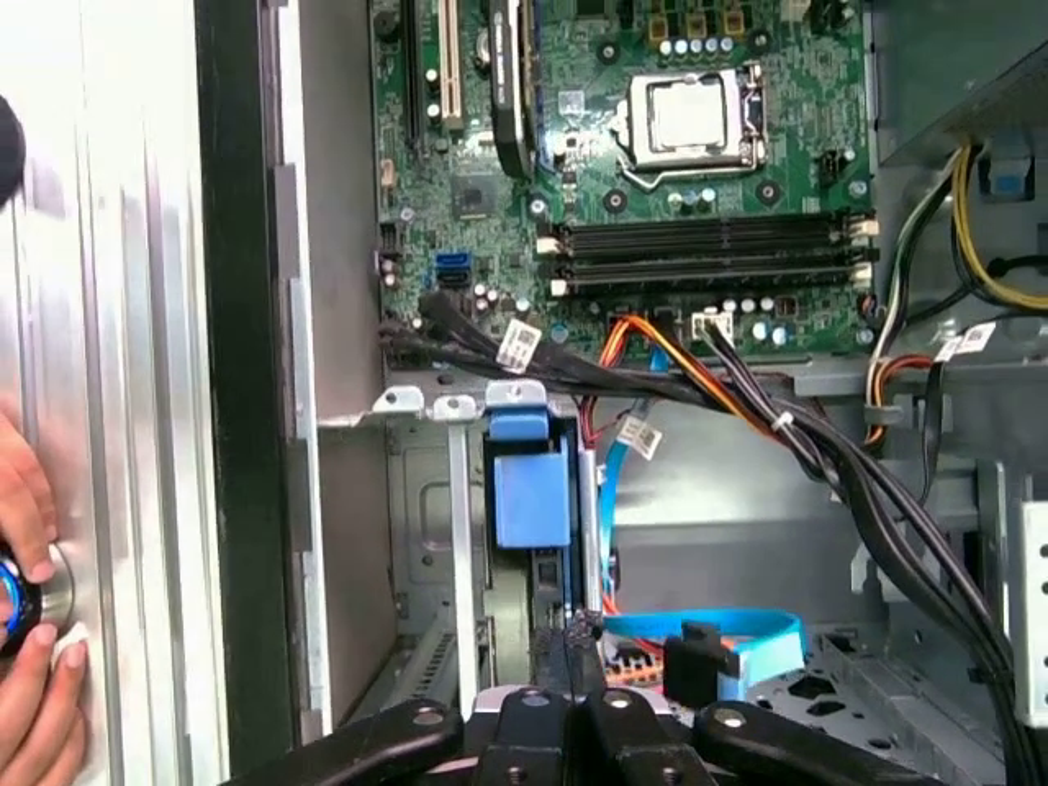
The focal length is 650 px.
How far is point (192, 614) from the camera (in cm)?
36.0
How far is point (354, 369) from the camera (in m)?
0.286
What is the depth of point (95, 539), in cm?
36.2
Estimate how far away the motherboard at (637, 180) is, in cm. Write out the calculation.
Physical size: about 24.4 cm
Endpoints: (377, 180), (870, 180)
Size in the image = 870 - 377 = 493 px
Depth = focal length * physical size / size in the image = 650 * 24.4 / 493 = 32.2 cm
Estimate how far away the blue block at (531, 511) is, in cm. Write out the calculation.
Physical size: about 2.7 cm
Endpoints: (530, 454), (533, 547)
Size in the image = sqrt((533 - 530)^2 + (547 - 454)^2) = 93 px
Depth = focal length * physical size / size in the image = 650 * 2.7 / 93 = 18.9 cm
